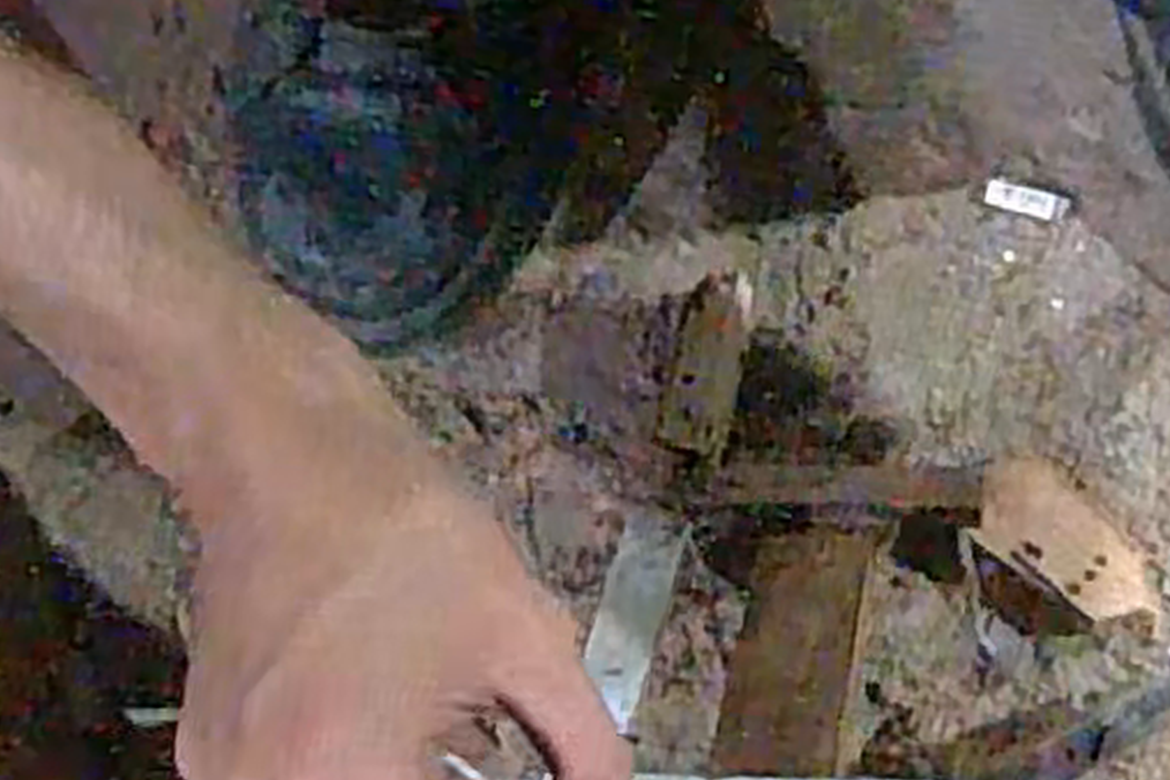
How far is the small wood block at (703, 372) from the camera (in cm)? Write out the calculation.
Opposite edges: (722, 274), (686, 458)
True span ≈ 6.1 cm
Apparent span = √((722 − 686)² + (458 − 274)²) = 187 px
Focal length ≈ 1400 px
Depth = focal length × true span ÷ apparent span = 1400 × 6.1 ÷ 187 = 45.7 cm
